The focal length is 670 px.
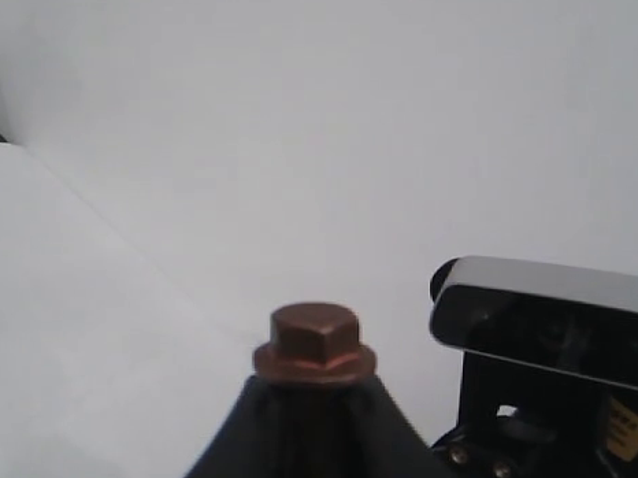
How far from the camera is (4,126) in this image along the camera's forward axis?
794mm

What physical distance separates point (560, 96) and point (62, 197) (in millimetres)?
517

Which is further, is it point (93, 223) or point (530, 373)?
point (93, 223)

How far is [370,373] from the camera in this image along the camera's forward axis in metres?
0.110

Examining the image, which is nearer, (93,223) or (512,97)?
(512,97)

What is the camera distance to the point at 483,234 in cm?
63.5

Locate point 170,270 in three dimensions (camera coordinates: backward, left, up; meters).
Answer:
(-0.742, 0.164, -0.035)

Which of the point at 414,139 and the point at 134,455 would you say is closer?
the point at 134,455

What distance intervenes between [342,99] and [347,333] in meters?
0.578

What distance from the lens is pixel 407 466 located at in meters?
0.085

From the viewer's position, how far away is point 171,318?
68.4 cm

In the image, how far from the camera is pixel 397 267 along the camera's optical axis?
2.182ft

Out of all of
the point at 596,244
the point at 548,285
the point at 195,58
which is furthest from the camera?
the point at 195,58

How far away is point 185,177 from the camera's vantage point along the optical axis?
726 millimetres

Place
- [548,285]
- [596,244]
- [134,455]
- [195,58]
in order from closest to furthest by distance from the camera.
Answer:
[548,285] < [134,455] < [596,244] < [195,58]

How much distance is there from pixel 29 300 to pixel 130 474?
6.89 inches

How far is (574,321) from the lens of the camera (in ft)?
0.623

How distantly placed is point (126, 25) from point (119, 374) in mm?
390

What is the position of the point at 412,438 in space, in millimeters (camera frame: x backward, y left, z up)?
(-92, -13, -27)

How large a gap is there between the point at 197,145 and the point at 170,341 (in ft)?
0.693

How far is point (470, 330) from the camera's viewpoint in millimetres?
210

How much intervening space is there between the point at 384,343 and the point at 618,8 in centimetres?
36.7

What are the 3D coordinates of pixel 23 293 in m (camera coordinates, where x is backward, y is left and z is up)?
(-0.556, 0.243, -0.045)
